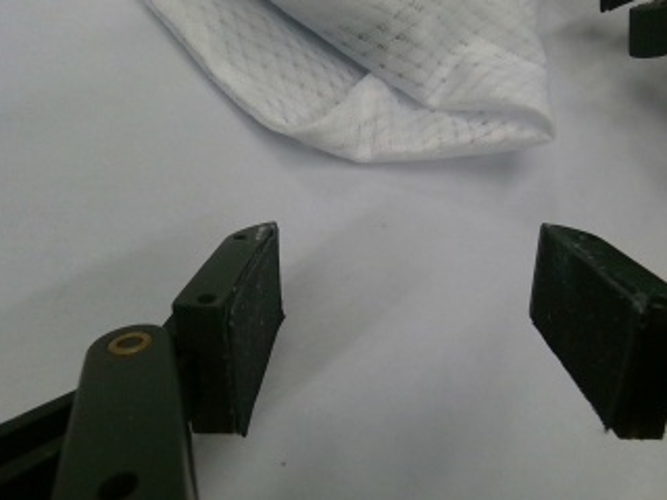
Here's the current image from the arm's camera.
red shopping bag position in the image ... Not in this picture.
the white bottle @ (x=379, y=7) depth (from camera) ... No white bottle visible.
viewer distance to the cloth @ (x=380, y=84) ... 6.7 inches.
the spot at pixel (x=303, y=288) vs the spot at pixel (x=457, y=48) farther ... The spot at pixel (x=457, y=48).
